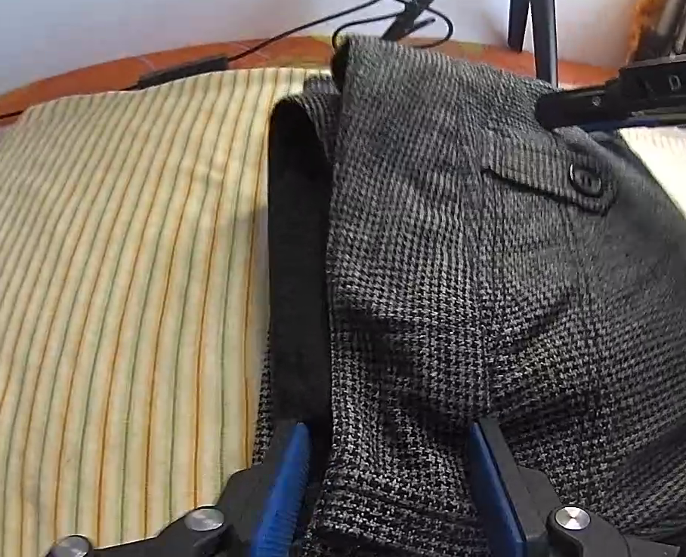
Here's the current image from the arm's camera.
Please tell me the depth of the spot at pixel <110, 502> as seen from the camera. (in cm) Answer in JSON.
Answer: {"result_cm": 12.2}
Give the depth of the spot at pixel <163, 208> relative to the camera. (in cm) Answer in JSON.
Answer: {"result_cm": 20.2}
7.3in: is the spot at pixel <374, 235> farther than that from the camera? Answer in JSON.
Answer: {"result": false}
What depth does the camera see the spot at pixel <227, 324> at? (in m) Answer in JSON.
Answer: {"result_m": 0.166}
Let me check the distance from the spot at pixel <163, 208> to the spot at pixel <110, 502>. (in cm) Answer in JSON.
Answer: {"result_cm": 13.0}
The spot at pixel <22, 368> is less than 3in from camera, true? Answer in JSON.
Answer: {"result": false}
